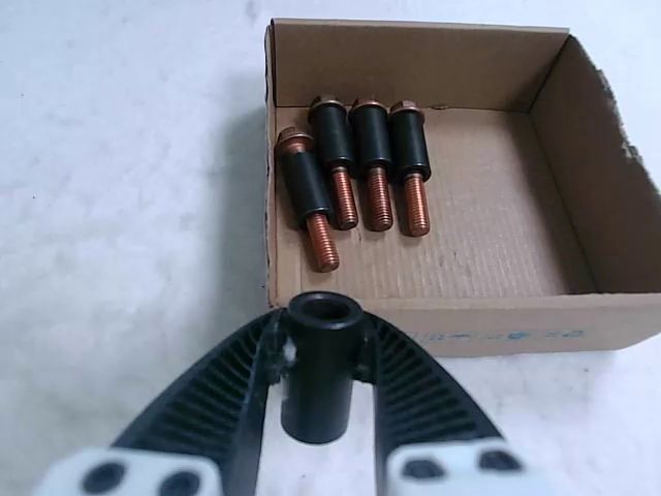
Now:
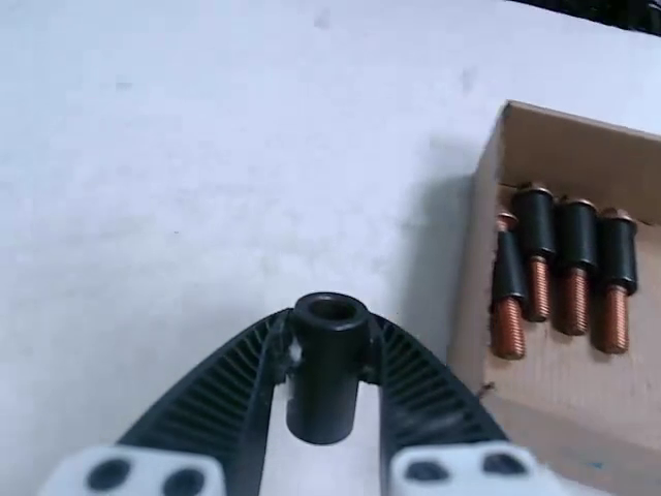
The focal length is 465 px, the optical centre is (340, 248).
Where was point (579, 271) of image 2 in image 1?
[378, 169]
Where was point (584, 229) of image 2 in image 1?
[374, 130]
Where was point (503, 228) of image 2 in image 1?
[300, 149]
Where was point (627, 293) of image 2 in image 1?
[422, 178]
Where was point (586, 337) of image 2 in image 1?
[394, 228]
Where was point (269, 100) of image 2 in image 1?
[35, 79]
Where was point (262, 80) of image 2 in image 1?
[25, 59]
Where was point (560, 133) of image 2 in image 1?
[325, 41]
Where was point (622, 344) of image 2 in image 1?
[424, 224]
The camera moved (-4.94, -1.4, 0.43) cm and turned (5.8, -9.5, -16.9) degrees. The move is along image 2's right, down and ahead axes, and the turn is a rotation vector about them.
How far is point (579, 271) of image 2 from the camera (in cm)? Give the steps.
In image 1: (378, 169)
Lens distortion: small
Without the rotation = (378, 169) rotated by (-5.8, 9.5, 16.9) degrees = (471, 241)
Shift in x = 471 - 579 = -108 px
Pixels from centre = 471 - 340 = 131 px
Depth = (focal length * move right - pixels from centre * move ahead) / shift = (465 * (-4.94) - 131 * 0.43) / (-108) = (-2297.1 - 56.33) / (-108) = -2353.43 / (-108) = 21.8 cm
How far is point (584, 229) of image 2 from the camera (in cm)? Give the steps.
In image 1: (374, 130)
Lens distortion: small
Without the rotation = (374, 130) rotated by (-5.8, 9.5, 16.9) degrees = (478, 202)
Shift in x = 478 - 584 = -106 px
Pixels from centre = 478 - 340 = 138 px
Depth = (focal length * move right - pixels from centre * move ahead) / shift = (465 * (-4.94) - 138 * 0.43) / (-106) = (-2297.1 - 59.34) / (-106) = -2356.44 / (-106) = 22.2 cm
